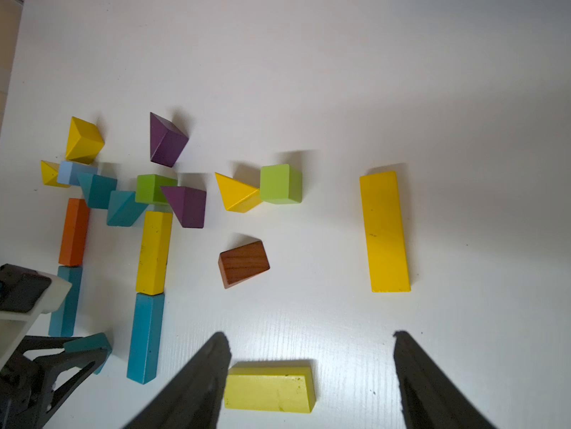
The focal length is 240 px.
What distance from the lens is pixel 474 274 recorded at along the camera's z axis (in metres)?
0.173

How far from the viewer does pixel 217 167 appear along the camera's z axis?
0.936 ft

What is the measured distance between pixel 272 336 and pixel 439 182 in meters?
0.201

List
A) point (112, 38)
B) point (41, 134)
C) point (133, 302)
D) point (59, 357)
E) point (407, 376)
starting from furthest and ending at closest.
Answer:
point (41, 134), point (112, 38), point (133, 302), point (59, 357), point (407, 376)

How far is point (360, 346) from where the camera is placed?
20.4 centimetres

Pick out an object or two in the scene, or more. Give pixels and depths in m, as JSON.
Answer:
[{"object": "yellow block", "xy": [270, 388], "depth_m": 0.220}, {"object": "flat yellow bar", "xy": [385, 230], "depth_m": 0.187}]

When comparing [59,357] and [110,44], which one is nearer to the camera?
[59,357]

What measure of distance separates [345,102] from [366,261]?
0.142 metres

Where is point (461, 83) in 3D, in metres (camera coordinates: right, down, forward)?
(0.148, -0.102, 0.186)

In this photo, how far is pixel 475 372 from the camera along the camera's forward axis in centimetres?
16.8

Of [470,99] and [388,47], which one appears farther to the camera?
[388,47]

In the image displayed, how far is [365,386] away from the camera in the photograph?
7.87 inches

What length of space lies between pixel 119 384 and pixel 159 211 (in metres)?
0.203

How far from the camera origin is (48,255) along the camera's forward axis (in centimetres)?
40.7

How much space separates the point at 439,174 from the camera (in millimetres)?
189

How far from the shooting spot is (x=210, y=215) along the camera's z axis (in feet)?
0.932

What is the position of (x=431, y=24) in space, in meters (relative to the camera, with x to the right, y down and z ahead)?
(0.131, -0.158, 0.199)

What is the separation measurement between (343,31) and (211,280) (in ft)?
0.918
